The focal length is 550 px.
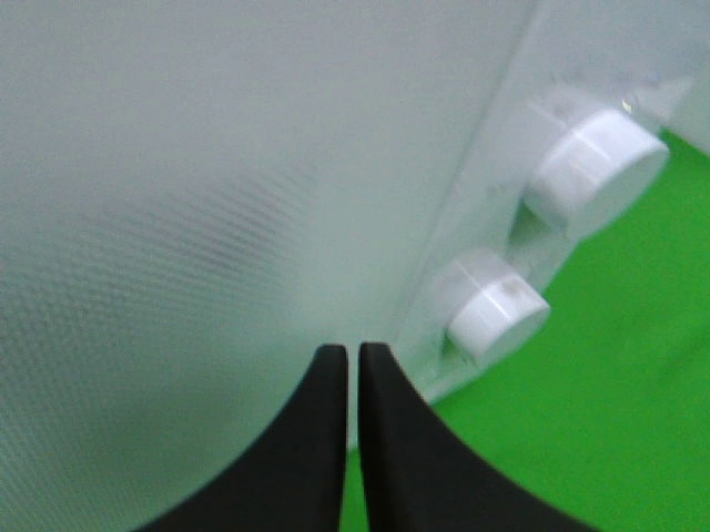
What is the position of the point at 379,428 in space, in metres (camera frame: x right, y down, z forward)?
(0.004, 0.030, 0.088)

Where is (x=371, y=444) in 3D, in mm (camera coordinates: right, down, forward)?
(3, 37, 99)

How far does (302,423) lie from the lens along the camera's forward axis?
3.32 inches

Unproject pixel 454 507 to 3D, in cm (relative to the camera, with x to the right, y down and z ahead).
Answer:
(1.2, 3.0, 6.3)

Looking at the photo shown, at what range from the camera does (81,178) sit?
9.0 centimetres

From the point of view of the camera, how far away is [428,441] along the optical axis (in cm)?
8.0

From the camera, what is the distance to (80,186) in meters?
0.091

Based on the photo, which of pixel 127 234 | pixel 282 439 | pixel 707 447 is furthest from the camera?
pixel 707 447

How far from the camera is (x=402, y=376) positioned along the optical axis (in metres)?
0.101

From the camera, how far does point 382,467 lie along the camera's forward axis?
85 millimetres

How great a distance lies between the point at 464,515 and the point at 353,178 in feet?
0.280

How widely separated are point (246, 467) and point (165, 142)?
5.5cm

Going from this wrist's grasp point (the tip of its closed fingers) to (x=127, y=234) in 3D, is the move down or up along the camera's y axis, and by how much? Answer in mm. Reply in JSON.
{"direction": "up", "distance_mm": 33}

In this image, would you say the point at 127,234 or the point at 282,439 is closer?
the point at 282,439

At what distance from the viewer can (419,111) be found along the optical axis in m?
0.132

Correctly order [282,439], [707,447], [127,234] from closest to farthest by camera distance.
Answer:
[282,439]
[127,234]
[707,447]

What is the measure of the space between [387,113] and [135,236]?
0.061 m

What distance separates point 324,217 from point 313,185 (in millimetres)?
12

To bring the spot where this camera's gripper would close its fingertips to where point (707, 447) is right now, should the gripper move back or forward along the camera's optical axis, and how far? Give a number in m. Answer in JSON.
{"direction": "forward", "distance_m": 0.178}

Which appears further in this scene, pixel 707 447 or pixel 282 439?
pixel 707 447

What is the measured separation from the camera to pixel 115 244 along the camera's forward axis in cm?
10.1

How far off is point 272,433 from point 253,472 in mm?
11

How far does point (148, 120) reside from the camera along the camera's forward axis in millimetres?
91

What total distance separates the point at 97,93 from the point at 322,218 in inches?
2.41

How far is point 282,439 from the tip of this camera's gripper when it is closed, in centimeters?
4.2
